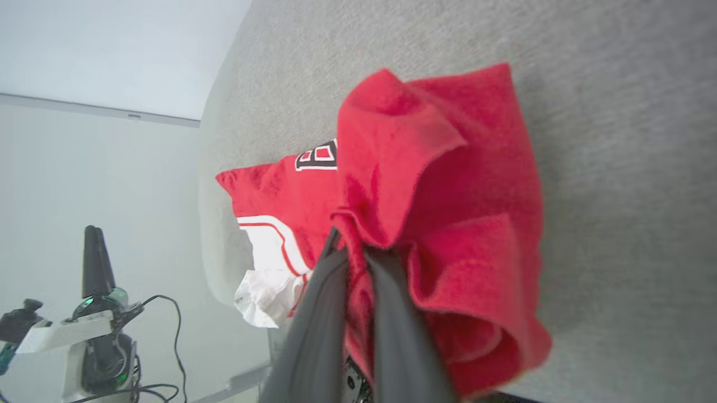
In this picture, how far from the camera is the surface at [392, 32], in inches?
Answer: 7.2 in
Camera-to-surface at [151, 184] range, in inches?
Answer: 41.5 in
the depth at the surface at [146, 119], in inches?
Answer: 41.3 in
